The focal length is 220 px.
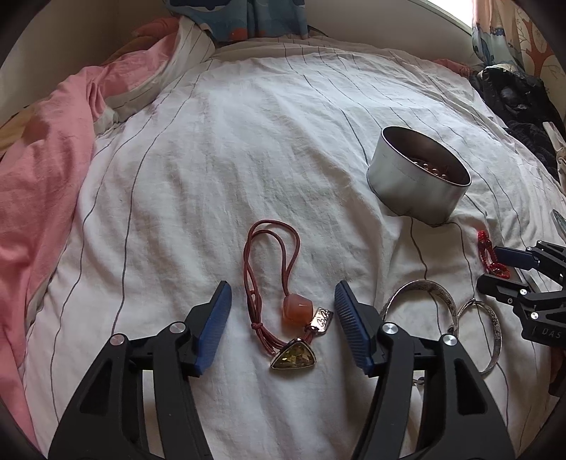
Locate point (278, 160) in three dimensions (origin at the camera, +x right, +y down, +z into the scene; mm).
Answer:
(-3, -58, 174)

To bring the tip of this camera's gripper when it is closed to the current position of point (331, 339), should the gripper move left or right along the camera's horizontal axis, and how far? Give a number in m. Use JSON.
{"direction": "right", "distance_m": 0.026}

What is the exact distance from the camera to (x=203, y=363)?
6.5 cm

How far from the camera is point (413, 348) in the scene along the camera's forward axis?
6.0 centimetres

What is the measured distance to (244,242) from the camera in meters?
0.137

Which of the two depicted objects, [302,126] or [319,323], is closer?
[319,323]

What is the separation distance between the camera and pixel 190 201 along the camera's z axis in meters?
0.152

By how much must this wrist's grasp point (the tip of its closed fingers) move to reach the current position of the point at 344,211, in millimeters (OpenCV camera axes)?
(44, -48, 17)

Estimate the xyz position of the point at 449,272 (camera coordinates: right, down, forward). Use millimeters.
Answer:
(126, 31, 127)

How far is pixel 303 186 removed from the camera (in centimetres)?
15.8

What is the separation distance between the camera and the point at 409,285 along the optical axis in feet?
0.393

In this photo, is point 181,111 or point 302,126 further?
point 181,111

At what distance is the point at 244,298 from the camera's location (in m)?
0.117

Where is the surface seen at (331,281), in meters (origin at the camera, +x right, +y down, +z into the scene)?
(0.029, 0.029, 0.122)

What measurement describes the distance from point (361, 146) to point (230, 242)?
6.96 inches

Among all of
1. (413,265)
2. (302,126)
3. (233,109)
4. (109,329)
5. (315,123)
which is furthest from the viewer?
(233,109)

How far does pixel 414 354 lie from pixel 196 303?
0.112 m

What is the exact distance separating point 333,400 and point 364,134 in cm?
26.3

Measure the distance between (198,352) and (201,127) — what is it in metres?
0.220

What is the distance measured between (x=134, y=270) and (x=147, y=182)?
0.080 metres

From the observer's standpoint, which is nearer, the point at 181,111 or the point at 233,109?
the point at 233,109

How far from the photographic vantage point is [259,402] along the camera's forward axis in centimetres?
7.8

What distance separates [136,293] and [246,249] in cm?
8.2

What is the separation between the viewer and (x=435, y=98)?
42.5 cm

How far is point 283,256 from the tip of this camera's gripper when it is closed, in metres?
0.020

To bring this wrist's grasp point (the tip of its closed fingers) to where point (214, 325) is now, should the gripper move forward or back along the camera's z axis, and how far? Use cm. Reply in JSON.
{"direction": "back", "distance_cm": 4.3}

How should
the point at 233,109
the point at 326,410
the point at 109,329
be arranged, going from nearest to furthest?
the point at 326,410
the point at 109,329
the point at 233,109
